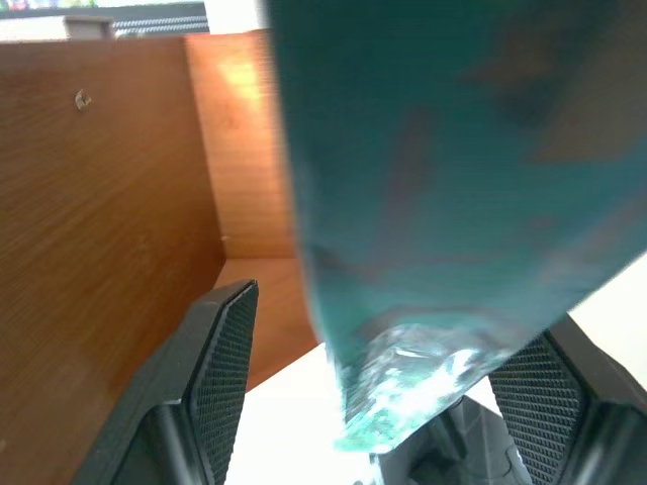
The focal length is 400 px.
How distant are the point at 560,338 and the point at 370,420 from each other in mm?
51

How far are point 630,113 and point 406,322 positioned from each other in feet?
0.140

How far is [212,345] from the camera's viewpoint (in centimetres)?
7.1

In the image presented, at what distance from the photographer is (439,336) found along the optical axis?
0.071 metres

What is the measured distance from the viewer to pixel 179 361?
68 mm

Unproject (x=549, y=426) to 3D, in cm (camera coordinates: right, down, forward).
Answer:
(4.1, 3.3, 7.1)

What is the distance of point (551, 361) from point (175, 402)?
6.4 centimetres

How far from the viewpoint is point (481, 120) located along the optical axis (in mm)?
44

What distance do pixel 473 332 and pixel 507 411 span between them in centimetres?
3.1

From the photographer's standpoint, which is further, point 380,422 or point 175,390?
point 380,422

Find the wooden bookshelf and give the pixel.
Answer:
[112, 232]

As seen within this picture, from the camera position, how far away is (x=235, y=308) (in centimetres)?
8.6

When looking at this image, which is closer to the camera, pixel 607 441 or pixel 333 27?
pixel 333 27

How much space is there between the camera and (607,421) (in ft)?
0.199

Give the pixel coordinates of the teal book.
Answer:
(455, 182)

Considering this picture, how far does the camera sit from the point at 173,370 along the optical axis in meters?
0.066

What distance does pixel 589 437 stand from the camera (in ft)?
0.205

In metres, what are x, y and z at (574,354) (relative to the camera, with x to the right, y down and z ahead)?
(0.044, 0.019, 0.068)

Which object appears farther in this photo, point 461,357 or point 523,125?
point 461,357
